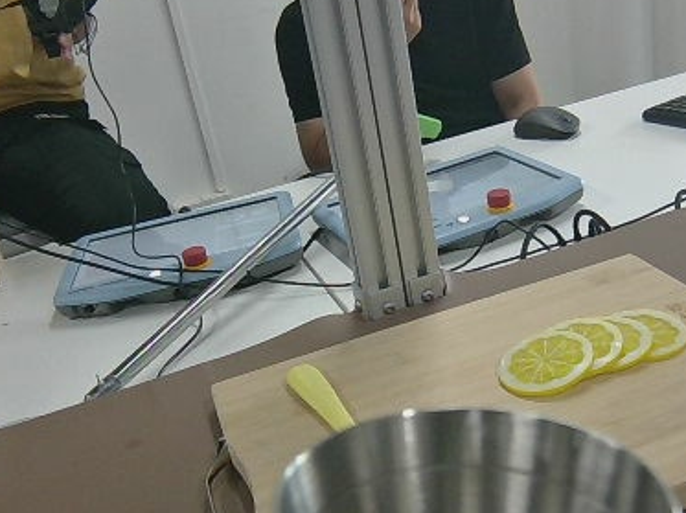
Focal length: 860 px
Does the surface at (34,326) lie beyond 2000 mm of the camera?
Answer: No.
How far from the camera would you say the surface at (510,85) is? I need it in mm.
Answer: 1632 mm.
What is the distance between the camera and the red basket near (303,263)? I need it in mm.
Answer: No red basket in view, so I can't say.
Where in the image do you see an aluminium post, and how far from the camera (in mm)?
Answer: (365,74), 580 mm
